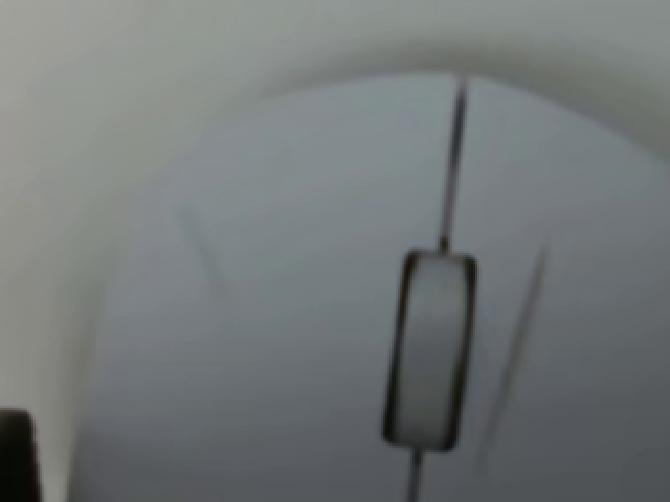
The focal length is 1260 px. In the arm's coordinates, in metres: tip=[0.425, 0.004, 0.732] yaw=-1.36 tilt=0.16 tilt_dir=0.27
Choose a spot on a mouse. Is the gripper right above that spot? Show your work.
Mouse: pixel (426, 364)
Spot straight below the gripper: (440, 463)
Error right in the picture ≈ -0.002 m
Error up in the picture ≈ 0.012 m
Picture right, in the arm's axes = (cos(yaw), sin(yaw)) = (cos(-1.36), sin(-1.36)) = (0.209, -0.978)
Picture up, in the arm's axes = (-sin(yaw), cos(yaw)) = (0.978, 0.209)
Move = error right × picture right + error up × picture up = -0.002 × (0.209, -0.978) + 0.012 × (0.978, 0.209) = (0.011, 0.004) m
Target = tip + move = (0.425, 0.004) + (0.011, 0.004) = (0.436, 0.008) m
Distance to move = √(0.011² + 0.004²) = 0.012 m
Lined up (within 0.02 m)? 0.012 < 0.02, so yes
